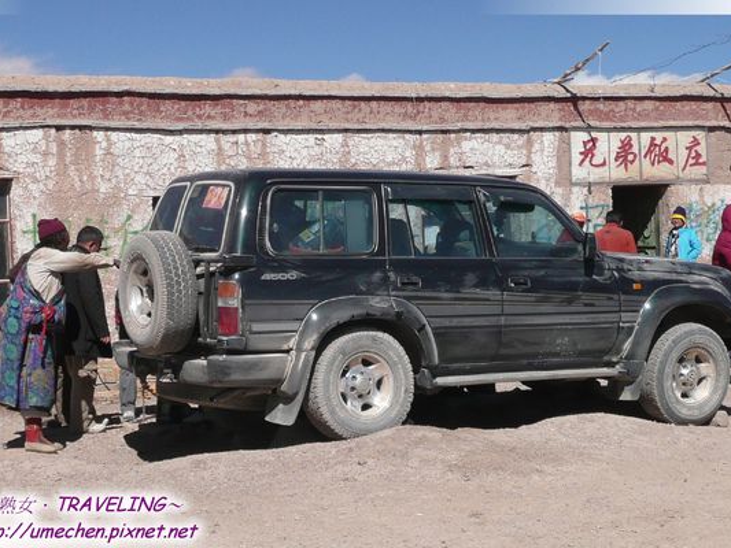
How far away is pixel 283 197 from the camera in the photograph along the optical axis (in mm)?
7082

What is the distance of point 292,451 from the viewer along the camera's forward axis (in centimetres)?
695

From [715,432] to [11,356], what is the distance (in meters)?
5.24

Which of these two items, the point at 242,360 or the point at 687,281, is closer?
the point at 242,360

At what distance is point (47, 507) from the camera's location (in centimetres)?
606

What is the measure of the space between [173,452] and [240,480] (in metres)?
1.43

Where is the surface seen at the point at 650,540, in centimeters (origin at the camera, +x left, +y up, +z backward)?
(-143, -134, -530)

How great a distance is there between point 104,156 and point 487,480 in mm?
7842

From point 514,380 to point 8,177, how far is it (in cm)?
714

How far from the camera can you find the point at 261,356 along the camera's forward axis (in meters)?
6.82

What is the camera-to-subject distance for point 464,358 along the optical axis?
24.8 feet

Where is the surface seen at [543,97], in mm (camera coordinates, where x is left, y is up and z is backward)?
(-2457, 2429, -14569)

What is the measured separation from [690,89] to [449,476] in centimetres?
1054

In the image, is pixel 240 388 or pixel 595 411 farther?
pixel 595 411

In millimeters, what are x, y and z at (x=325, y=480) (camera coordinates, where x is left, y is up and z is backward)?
(239, -1239, -6348)

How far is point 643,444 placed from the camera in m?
7.38

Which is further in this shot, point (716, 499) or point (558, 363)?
point (558, 363)

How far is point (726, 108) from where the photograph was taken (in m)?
15.4

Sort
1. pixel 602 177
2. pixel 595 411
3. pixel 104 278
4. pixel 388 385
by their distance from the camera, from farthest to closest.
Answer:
pixel 602 177 > pixel 104 278 > pixel 595 411 > pixel 388 385

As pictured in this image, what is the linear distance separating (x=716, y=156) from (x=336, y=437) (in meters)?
10.2

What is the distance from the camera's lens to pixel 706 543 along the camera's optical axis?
526 cm

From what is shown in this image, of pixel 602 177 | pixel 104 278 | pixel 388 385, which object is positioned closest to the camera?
pixel 388 385

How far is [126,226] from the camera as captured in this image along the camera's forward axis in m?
12.7
